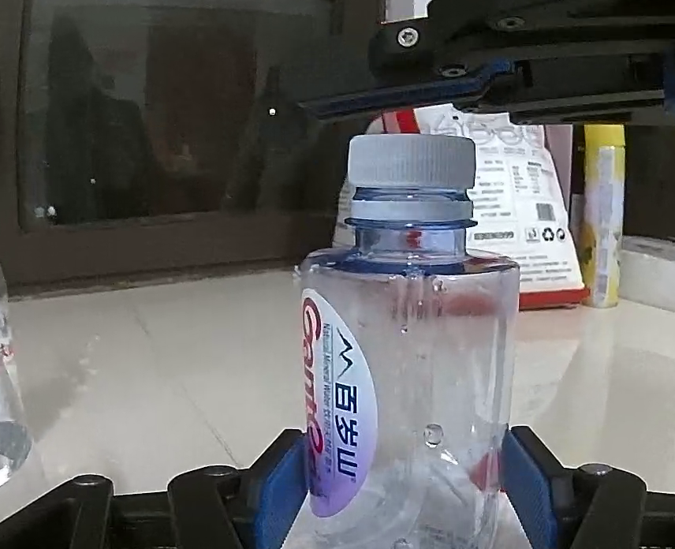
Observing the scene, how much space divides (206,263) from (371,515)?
33.67 inches

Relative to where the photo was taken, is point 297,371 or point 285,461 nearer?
point 285,461

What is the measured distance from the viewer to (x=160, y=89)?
0.876 meters

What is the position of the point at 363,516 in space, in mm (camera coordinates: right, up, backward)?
(5, -54, -125)

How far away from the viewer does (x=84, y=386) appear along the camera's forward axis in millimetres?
473

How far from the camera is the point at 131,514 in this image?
0.321 feet

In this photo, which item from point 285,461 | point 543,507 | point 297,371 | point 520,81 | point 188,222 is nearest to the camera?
point 543,507

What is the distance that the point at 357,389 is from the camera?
0.397ft

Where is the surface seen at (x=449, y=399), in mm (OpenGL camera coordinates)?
(23, -26, -121)

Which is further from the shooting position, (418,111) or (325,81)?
(418,111)

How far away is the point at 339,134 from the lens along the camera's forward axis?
3.380ft

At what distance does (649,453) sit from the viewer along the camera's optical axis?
335 mm

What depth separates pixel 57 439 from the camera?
1.223 ft

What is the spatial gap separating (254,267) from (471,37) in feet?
2.905

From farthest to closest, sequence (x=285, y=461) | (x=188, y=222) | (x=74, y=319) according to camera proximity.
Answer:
1. (x=188, y=222)
2. (x=74, y=319)
3. (x=285, y=461)

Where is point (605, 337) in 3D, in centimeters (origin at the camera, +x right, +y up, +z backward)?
(28.4, -6.7, -58.4)

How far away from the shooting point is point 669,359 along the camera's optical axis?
0.506m

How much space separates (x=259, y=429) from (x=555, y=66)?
0.315m

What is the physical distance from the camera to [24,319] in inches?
27.15

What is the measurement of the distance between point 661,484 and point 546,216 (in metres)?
0.423

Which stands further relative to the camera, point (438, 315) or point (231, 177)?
point (231, 177)

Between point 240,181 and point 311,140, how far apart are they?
143 millimetres

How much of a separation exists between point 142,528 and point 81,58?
2.890 ft
